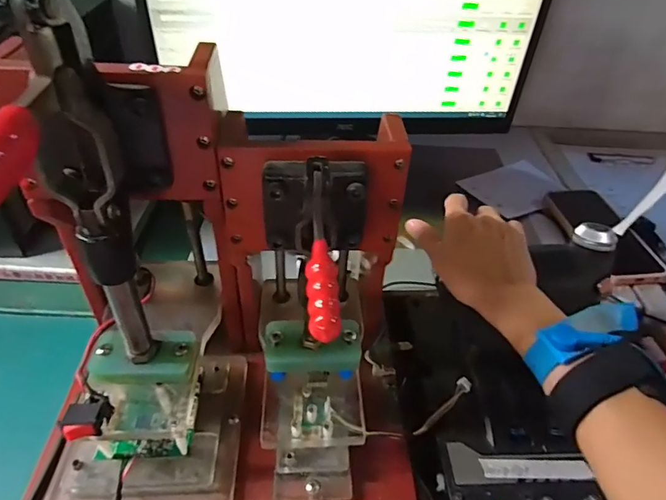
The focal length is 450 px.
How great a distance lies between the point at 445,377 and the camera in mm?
386

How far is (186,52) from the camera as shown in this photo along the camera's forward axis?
22.21 inches

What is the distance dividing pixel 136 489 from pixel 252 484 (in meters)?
0.071

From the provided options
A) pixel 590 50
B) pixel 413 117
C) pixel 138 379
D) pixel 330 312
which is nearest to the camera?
pixel 330 312

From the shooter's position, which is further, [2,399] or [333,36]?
[333,36]

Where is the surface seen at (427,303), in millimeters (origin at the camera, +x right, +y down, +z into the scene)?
(92, 50, 443)

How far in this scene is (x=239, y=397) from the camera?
35.0 centimetres

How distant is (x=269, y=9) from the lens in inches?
21.32

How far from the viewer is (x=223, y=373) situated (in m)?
0.347

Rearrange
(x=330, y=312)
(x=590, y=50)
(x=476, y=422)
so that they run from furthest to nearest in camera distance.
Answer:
(x=590, y=50), (x=476, y=422), (x=330, y=312)

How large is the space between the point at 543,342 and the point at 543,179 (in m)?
0.479

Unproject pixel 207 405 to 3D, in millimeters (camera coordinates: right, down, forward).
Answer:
(-87, 107, 329)

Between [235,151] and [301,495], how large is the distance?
0.733 ft

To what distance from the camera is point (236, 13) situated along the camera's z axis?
1.770 ft

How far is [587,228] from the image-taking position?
389 millimetres

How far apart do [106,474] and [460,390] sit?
0.255 metres

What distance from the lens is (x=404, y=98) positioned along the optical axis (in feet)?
2.056

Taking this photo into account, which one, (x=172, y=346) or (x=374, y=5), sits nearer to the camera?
(x=172, y=346)

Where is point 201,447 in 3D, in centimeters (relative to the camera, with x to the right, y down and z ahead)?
(-8.5, 12.6, 30.8)

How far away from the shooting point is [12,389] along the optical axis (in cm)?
44.8

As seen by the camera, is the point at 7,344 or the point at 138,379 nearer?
the point at 138,379

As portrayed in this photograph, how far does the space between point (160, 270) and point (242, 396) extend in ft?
0.401

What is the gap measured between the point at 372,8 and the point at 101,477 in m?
0.543
